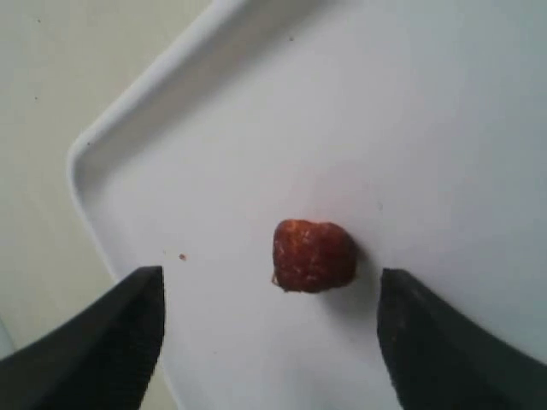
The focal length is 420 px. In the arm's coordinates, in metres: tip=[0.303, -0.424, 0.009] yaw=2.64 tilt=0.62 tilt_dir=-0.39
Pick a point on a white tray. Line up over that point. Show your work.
White tray: pixel (386, 120)
Where the gripper would land: (288, 287)
Error right in the picture ~ 0.017 m
Error up in the picture ~ 0.048 m
Picture right, in the arm's axes = (cos(yaw), sin(yaw)) = (cos(2.64), sin(2.64)) = (-0.877, 0.481)
Picture up, in the arm's axes = (-sin(yaw), cos(yaw)) = (-0.481, -0.877)
Move = error right * picture right + error up * picture up = 0.017 * (-0.877, 0.481) + 0.048 * (-0.481, -0.877) = (-0.038, -0.034) m
Target = tip + move = (0.303, -0.424) + (-0.038, -0.034) = (0.265, -0.458) m
Length of the move = sqrt((-0.038)**2 + (-0.034)**2) = 0.051 m
Already lined up (within 0.02 m)? 0.051 >= 0.02, so no
